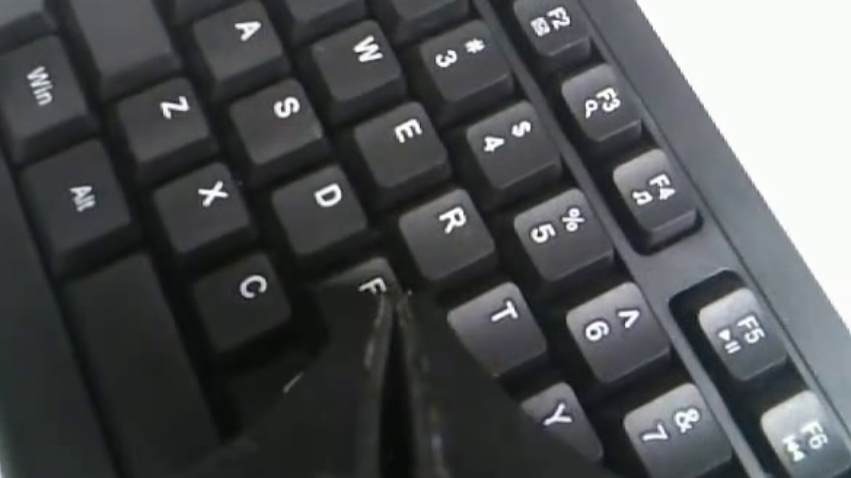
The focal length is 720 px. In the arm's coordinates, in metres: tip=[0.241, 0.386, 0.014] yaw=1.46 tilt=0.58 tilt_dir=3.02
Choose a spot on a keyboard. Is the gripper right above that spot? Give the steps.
Keyboard: at (356, 83)
Going straight down, the gripper lands at: (392, 383)
Offset right in the image ≈ -0.007 m
Offset up in the image ≈ 0.055 m
Image right, in the arm's axes = (cos(yaw), sin(yaw)) = (cos(1.46), sin(1.46)) = (0.111, 0.994)
Image up, in the arm's axes = (-sin(yaw), cos(yaw)) = (-0.994, 0.111)
Move = offset right × image right + offset up × image up = -0.007 × (0.111, 0.994) + 0.055 × (-0.994, 0.111) = (-0.055, -0.001) m
Target = tip + move = (0.241, 0.386) + (-0.055, -0.001) = (0.186, 0.385) m
Length of the move = √((-0.055)² + (-0.001)²) = 0.055 m
Lined up (within 0.02 m)? 0.055 ≥ 0.02, so no
